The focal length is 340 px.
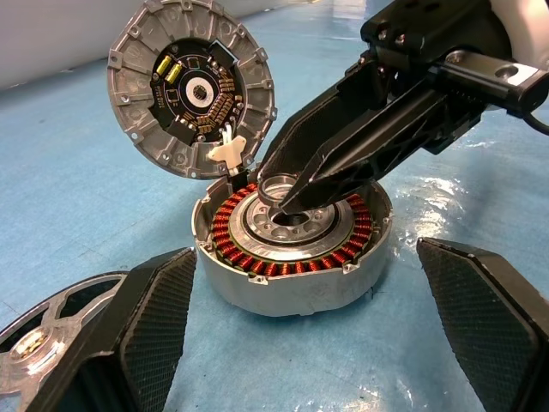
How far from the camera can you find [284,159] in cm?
15.7

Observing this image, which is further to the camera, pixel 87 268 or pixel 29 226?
pixel 29 226

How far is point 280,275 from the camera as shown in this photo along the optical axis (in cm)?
13.7

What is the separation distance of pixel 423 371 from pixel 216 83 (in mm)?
170

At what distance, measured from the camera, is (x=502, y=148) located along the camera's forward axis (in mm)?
250

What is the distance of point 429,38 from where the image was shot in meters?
0.115

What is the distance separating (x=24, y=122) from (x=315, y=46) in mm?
405

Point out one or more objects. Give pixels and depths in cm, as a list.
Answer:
- motor housing [292,258]: 14.2 cm

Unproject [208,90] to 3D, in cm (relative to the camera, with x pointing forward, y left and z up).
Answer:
(18.3, 3.6, 6.8)

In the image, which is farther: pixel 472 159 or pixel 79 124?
pixel 79 124

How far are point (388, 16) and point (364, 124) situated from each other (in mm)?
48

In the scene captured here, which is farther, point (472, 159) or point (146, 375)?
point (472, 159)

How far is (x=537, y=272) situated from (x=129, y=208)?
0.238 metres

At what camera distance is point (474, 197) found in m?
0.208

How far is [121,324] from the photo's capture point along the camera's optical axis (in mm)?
65

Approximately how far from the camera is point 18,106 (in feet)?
1.324

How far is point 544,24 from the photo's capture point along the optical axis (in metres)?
0.115

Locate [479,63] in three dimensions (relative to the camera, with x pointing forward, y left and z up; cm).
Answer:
(10.7, -6.7, 4.9)
